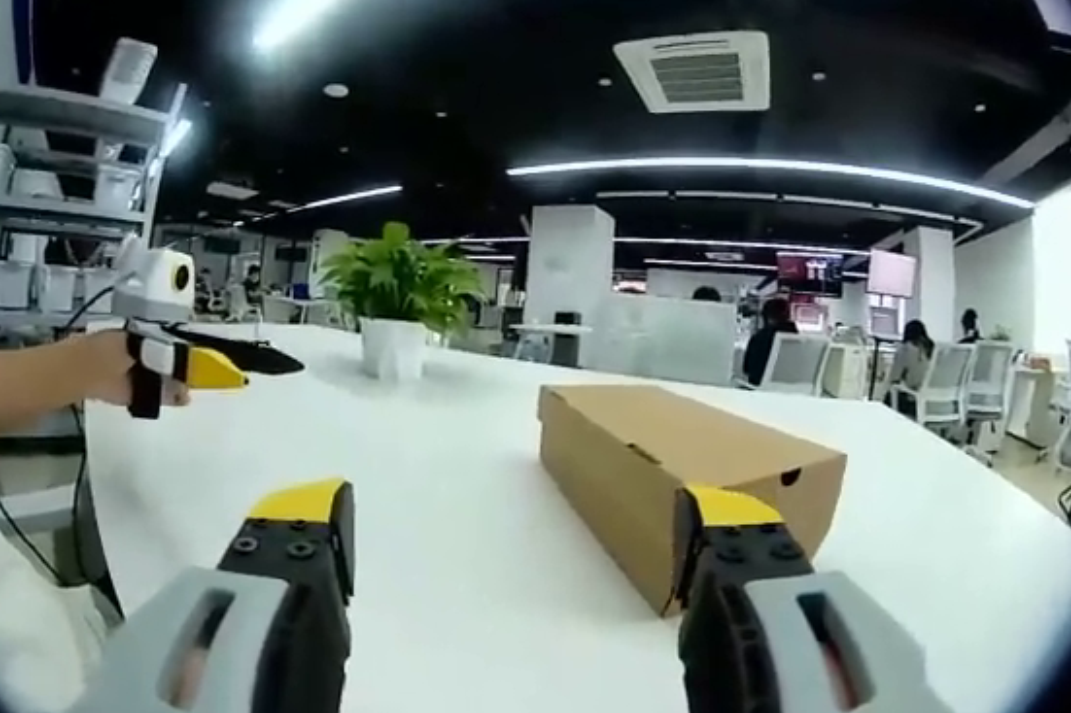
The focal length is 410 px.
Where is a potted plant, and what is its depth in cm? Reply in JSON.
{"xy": [401, 288], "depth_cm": 81.2}
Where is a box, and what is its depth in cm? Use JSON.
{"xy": [621, 445], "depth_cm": 26.6}
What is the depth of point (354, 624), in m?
0.17
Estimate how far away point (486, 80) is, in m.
2.78
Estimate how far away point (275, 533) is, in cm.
7.2
